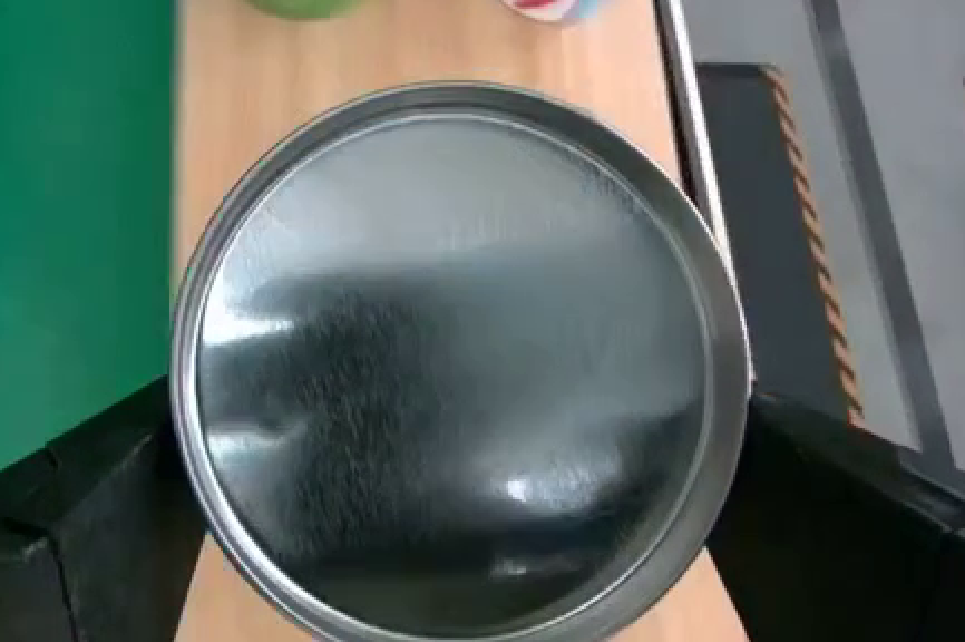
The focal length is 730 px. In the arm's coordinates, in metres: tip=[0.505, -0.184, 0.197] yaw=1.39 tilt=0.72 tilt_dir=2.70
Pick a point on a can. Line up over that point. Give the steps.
Can: at (457, 366)
Going straight down, the gripper lands at: (461, 396)
Gap right in the picture ≈ -0.008 m
Gap up in the picture ≈ 0.000 m
Picture right, in the arm's axes = (cos(yaw), sin(yaw)) = (cos(1.39), sin(1.39)) = (0.180, 0.984)
Picture up, in the arm's axes = (-sin(yaw), cos(yaw)) = (-0.984, 0.180)
Move = gap right · picture right + gap up · picture up = -0.008 · (0.180, 0.984) + 0.000 · (-0.984, 0.180) = (-0.001, -0.008) m
New position = tip + move = (0.505, -0.184) + (-0.001, -0.008) = (0.504, -0.192) m
Length of the move = √((-0.001)² + (-0.008)²) = 0.008 m
Lined up to begin with (within 0.02 m)? 0.008 < 0.02, so yes
